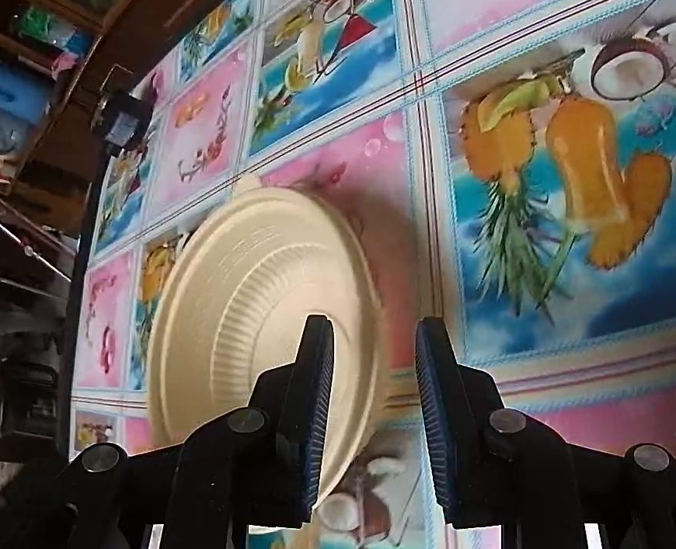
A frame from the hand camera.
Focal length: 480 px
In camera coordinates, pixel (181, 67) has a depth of 452 mm.
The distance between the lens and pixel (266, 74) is 325 mm.
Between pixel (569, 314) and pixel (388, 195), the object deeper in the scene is pixel (388, 195).
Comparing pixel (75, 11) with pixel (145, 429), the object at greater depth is pixel (75, 11).
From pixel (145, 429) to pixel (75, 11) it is 1302 mm.
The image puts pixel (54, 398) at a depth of 1072 mm.
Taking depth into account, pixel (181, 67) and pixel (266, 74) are 184 mm apart.
